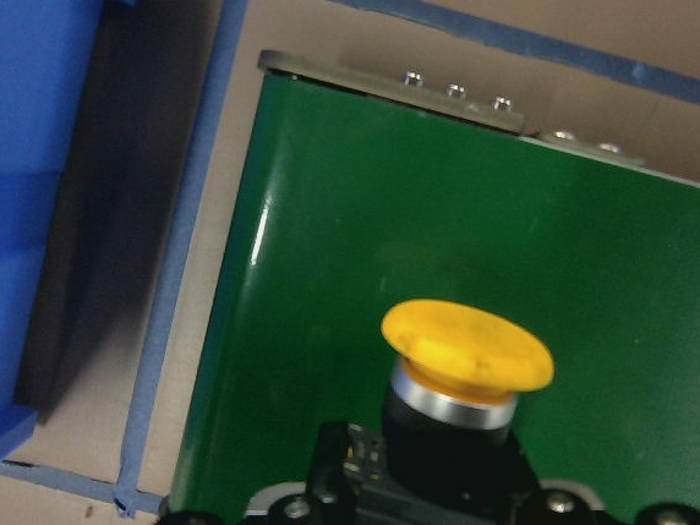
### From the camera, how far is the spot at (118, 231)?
Relative to the camera, the spot at (118, 231) sits at a depth of 250 millimetres.

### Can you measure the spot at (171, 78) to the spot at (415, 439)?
The estimated distance from the spot at (415, 439) to the spot at (171, 78) is 181 millimetres.

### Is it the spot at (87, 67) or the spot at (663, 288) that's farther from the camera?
Out of the spot at (87, 67) and the spot at (663, 288), the one further from the camera is the spot at (87, 67).

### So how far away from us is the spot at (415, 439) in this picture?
Looking through the camera, the spot at (415, 439) is about 138 millimetres away.

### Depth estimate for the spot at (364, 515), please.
The camera depth at the spot at (364, 515) is 125 millimetres.

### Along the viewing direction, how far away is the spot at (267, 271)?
The camera is separated from the spot at (267, 271) by 178 millimetres.

